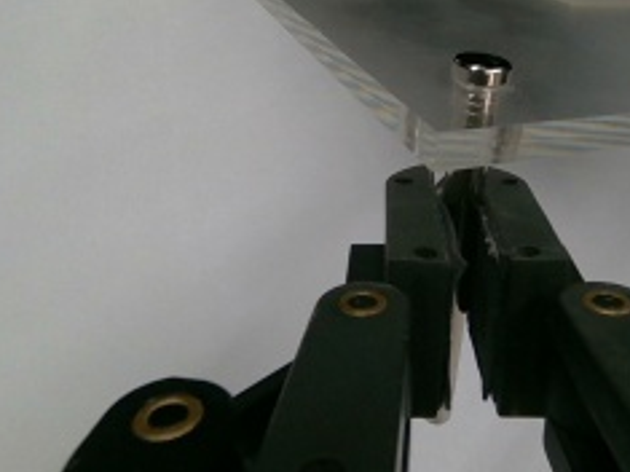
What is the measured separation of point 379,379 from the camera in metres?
0.061

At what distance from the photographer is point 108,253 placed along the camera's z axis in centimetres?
19.9

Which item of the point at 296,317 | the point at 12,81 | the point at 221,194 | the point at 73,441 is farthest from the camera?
the point at 12,81

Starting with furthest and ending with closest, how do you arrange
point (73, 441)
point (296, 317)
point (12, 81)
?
point (12, 81) → point (296, 317) → point (73, 441)

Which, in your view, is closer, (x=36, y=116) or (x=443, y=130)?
(x=443, y=130)

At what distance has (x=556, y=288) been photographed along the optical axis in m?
0.076

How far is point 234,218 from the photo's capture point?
21.1cm

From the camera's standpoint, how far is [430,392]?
8.2 cm

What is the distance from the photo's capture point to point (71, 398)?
0.561 feet

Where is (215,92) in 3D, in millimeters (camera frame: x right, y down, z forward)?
(-40, -60, 249)

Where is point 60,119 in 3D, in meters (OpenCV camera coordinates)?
(-0.092, -0.043, 0.232)

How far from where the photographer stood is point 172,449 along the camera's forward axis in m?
0.059

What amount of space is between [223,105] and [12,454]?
141 mm

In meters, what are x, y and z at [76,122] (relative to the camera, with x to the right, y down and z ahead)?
(-0.087, -0.043, 0.231)

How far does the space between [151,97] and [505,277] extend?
198 mm

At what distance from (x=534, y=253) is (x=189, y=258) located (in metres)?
0.140

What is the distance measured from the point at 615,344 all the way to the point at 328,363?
3.2 centimetres

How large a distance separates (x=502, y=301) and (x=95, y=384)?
13.2 cm

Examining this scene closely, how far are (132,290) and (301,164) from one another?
77mm

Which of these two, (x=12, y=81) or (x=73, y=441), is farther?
(x=12, y=81)

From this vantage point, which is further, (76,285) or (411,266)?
(76,285)

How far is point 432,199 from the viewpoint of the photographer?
0.096 metres

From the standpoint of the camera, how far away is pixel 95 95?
24.1cm
